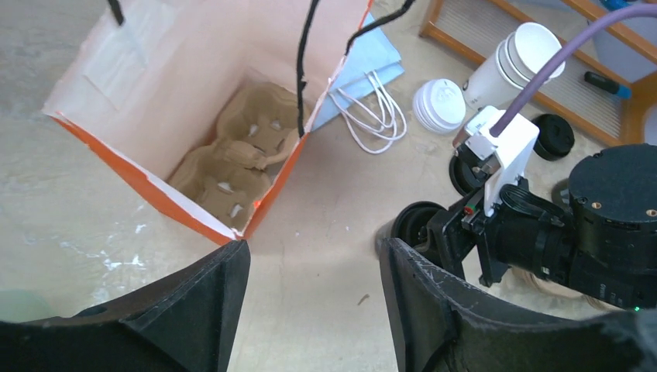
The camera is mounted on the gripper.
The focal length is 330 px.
Q: What's the camera depth reading for the spot at x=88, y=16?
A: Close to 44.1 cm.
Q: What's the camera depth reading for the spot at x=79, y=299?
A: Close to 36.3 cm.
Q: What's the camera depth reading for the spot at x=604, y=255?
A: Close to 20.3 cm.
Q: What's the camera depth reading for the spot at x=280, y=144?
A: Close to 45.4 cm.
Q: What's the camera depth reading for the spot at x=600, y=36?
A: Close to 74.0 cm.
Q: What's the camera depth reading for the spot at x=429, y=149?
A: Close to 54.3 cm.
Q: what's the real distance the spot at x=568, y=139 to the spot at x=604, y=255
A: They're about 49.8 cm apart.
